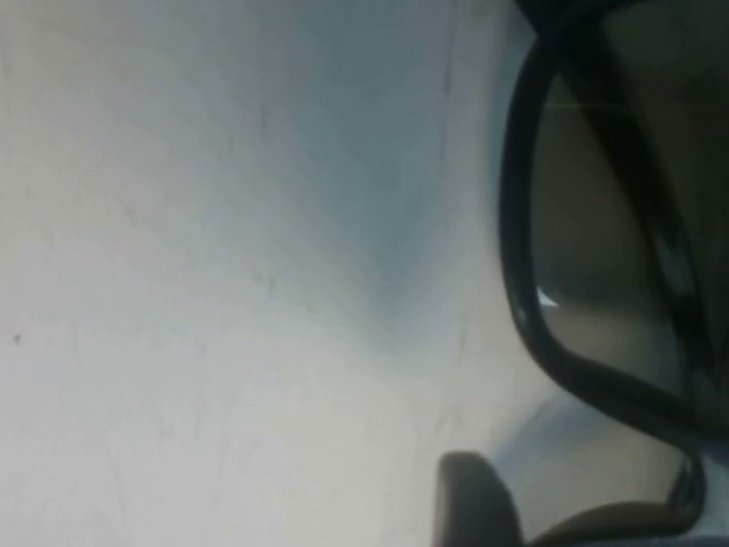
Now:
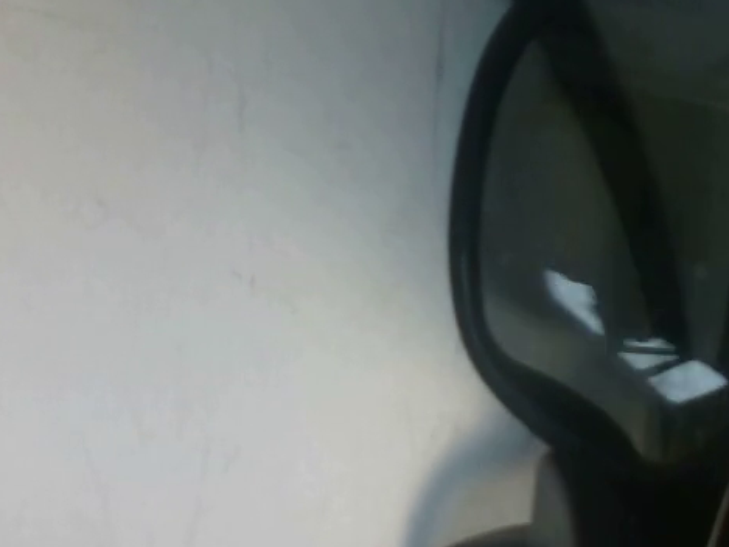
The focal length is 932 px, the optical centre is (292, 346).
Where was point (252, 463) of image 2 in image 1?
[267, 459]
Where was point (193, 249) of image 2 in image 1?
[215, 253]
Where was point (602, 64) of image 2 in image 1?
[594, 80]
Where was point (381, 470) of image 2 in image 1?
[389, 461]
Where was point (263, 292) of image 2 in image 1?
[281, 294]
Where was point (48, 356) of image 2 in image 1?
[72, 359]
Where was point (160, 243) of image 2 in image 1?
[184, 248]
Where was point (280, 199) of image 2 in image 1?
[299, 205]
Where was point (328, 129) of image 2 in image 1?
[345, 139]
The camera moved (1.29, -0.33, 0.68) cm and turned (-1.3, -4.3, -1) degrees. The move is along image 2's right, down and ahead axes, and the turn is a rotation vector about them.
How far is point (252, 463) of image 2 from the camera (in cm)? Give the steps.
Same point in image 1: (267, 459)
Lens distortion: small
With the camera's turn undone = (267, 459) rotated by (1.3, 4.3, 1) degrees = (335, 438)
Parallax in x = 335 − 252 = 83 px
Pixels from centre = 335 − 292 = 43 px
Depth = (focal length × move right − pixels from centre × move ahead) / parallax = (932 × 1.29 − 43 × 0.68) / 83 = (1202.28 − 29.24) / 83 = 1173.04 / 83 = 14.1 cm
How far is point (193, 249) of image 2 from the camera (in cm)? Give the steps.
Same point in image 1: (215, 253)
Lens distortion: small
With the camera's turn undone = (215, 253) rotated by (1.3, 4.3, 1) degrees = (287, 231)
Parallax in x = 287 − 193 = 94 px
Pixels from centre = 287 − 292 = -5 px
Depth = (focal length × move right − pixels from centre × move ahead) / parallax = (932 × 1.29 − (-5) × 0.68) / 94 = (1202.28 − (-3.4)) / 94 = 1205.68 / 94 = 12.8 cm
